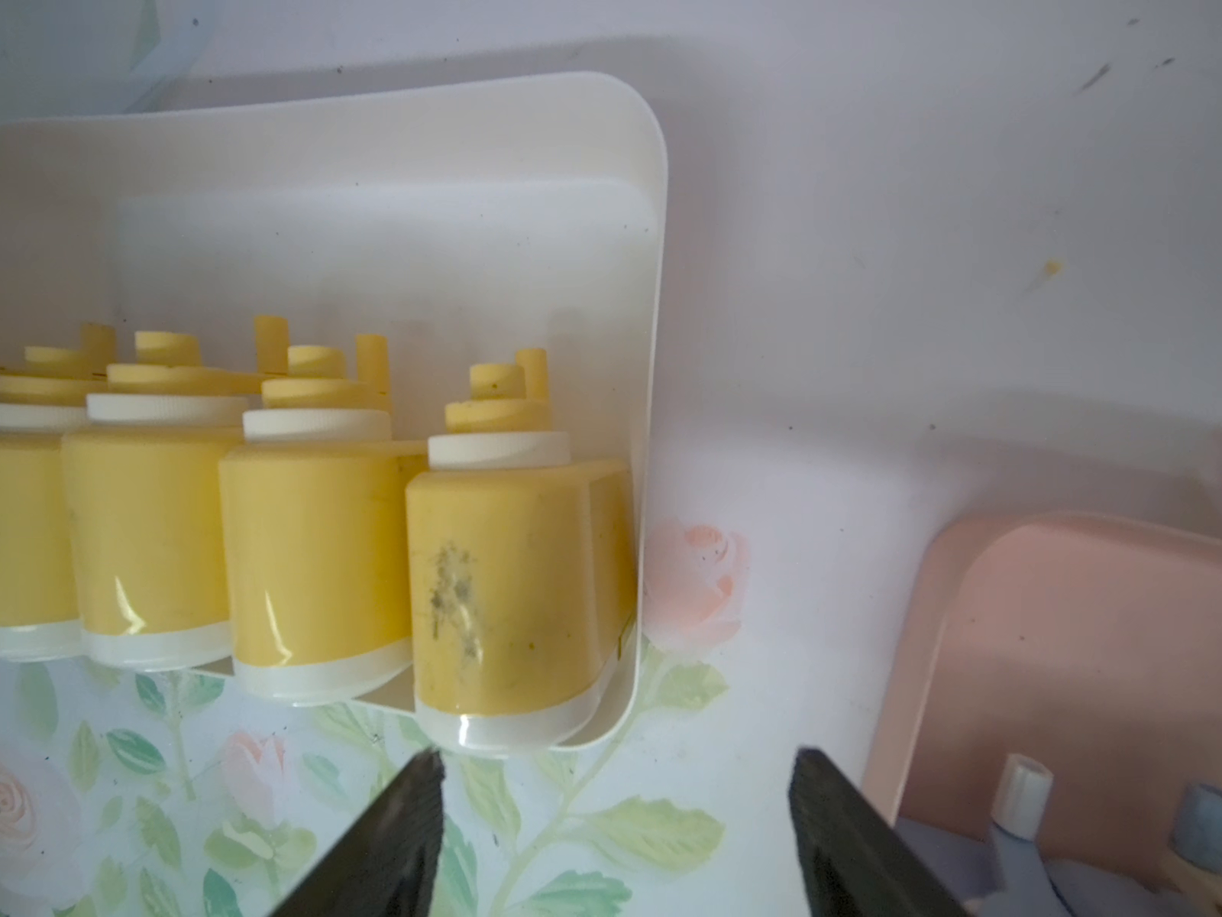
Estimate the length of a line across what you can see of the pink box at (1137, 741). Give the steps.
Real size ≈ 10.4 cm
Endpoints: (1107, 869), (1187, 533)
Apparent size = √((1187 - 1107)² + (869 - 533)²) = 345 px
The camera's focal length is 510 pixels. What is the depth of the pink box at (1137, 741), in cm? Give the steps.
Distance = focal length × real size / apparent size = 510 × 10.4 / 345 = 15.4 cm
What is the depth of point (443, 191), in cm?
19.4
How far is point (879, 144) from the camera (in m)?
0.16
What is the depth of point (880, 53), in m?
0.16
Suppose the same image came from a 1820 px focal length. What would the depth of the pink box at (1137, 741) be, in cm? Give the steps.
Distance = focal length × real size / apparent size = 1820 × 10.4 / 345 = 54.9 cm
